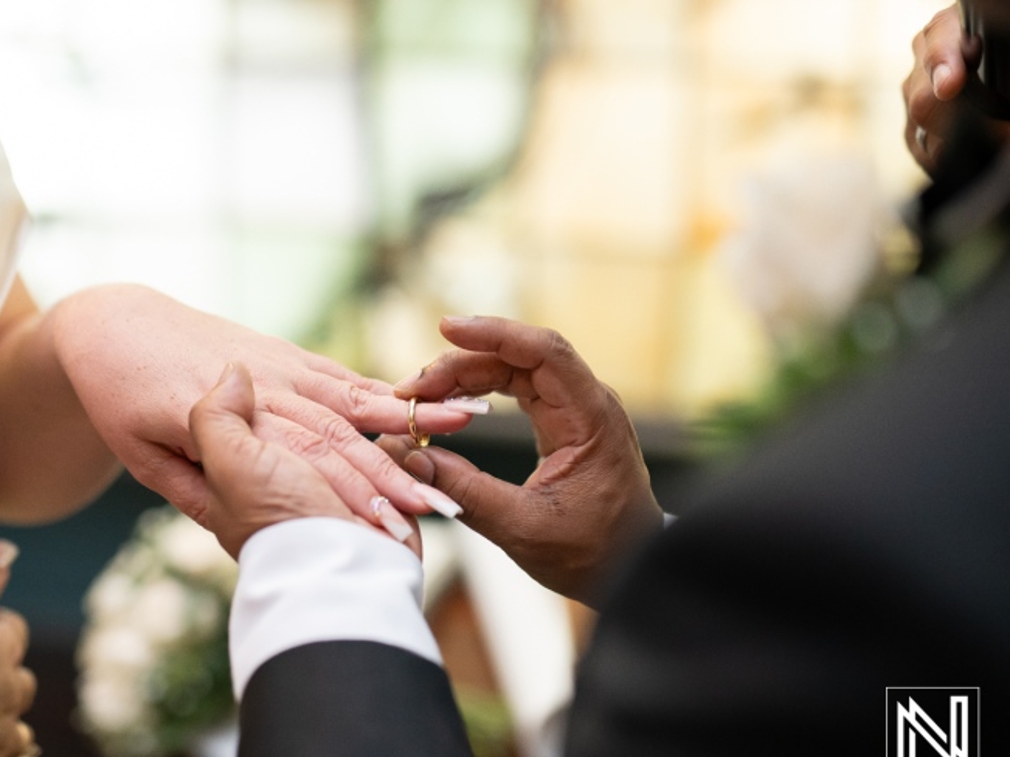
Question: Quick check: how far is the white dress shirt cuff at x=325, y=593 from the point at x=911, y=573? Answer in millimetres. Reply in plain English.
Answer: I get 257 mm.

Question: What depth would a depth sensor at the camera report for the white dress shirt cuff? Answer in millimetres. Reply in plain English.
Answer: 748 mm or so.

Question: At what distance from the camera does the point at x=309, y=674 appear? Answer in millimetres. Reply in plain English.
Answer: Close to 721 mm.

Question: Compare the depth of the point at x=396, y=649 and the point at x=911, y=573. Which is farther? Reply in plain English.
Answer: It's the point at x=396, y=649.

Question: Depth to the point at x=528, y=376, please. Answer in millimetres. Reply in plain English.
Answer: That's 892 mm.

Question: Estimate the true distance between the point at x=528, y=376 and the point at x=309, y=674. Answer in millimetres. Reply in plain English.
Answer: The distance is about 237 mm.

